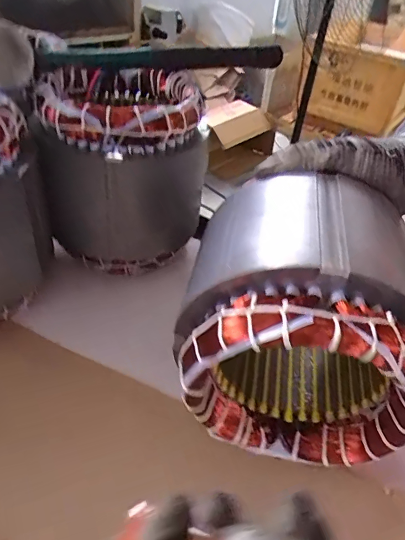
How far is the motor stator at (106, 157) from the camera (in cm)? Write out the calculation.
Edges: (117, 71), (117, 273)
Physical size ≈ 19.3 cm
Size in pixels = 273 − 71 = 202 px
Focal length ≈ 420 px
Depth = focal length × physical size / size in pixels = 420 × 19.3 / 202 = 40.1 cm
